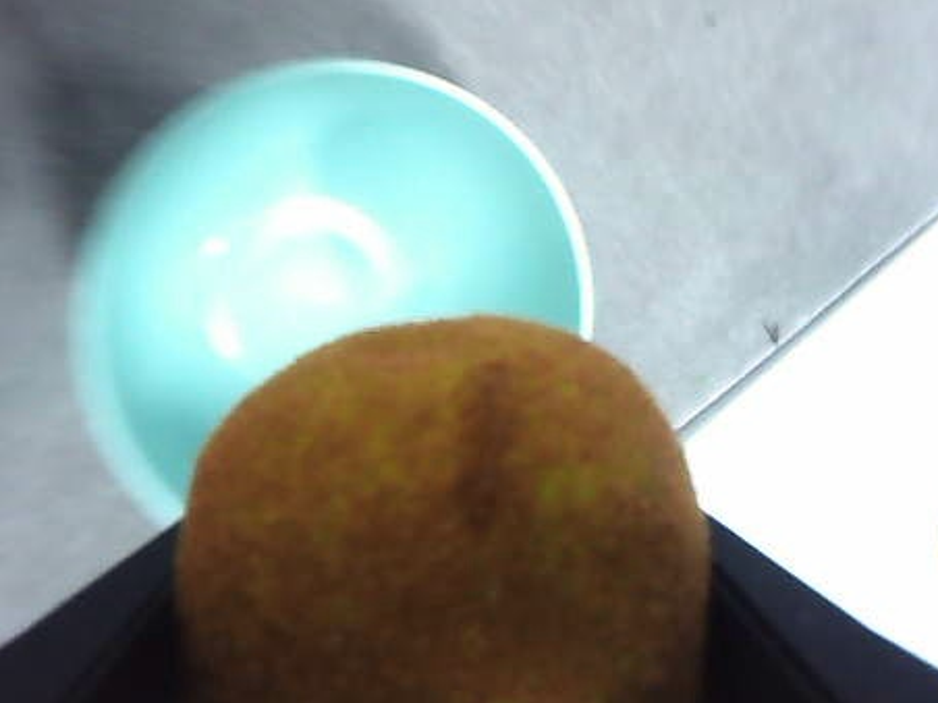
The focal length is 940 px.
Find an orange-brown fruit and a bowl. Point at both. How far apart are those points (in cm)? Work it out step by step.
Orange-brown fruit: pixel (440, 563), depth ≈ 8.0 cm
Bowl: pixel (320, 200), depth ≈ 27.4 cm
Offset across the image ≈ 6.2 cm
Depth offset = 27.4 - 8.0 = 19.4 cm
Straight-line distance = √(offset across the image² + depth offset²) = √(6.2² + 19.4²) = 20.4 cm
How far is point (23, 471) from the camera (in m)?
0.254
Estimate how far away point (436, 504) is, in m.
0.081
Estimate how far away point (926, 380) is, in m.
0.349
